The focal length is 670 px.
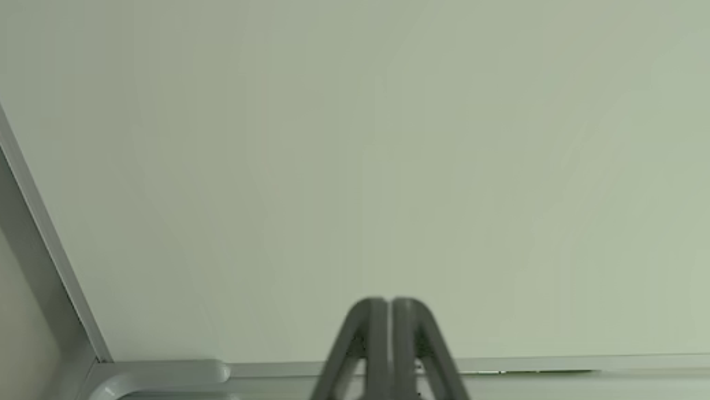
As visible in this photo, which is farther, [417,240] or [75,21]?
[417,240]

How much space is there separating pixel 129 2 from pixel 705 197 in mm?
592

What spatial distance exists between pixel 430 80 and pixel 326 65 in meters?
0.098

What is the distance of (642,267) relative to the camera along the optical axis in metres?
0.746

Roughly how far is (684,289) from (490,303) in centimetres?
22.0

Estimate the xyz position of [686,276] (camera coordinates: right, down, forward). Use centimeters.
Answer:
(37.6, 8.6, 74.6)

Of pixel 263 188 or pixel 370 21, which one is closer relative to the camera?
pixel 370 21

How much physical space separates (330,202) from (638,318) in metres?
0.393

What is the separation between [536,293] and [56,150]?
54.9 centimetres

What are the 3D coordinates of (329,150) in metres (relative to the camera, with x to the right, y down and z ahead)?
(-0.025, -0.049, 0.694)

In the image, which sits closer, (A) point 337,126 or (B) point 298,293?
(A) point 337,126

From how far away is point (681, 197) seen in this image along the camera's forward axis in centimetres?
69.3

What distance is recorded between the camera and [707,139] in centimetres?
65.6

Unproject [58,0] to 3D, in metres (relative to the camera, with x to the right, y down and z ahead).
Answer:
(-0.264, -0.177, 0.629)

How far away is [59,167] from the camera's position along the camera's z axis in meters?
0.723

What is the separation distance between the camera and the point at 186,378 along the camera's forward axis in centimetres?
86.3

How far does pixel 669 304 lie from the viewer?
2.527ft

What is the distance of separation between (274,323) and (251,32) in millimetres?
359

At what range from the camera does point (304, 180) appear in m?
0.713

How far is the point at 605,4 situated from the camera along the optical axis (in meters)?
0.600

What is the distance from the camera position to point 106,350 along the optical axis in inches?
34.02
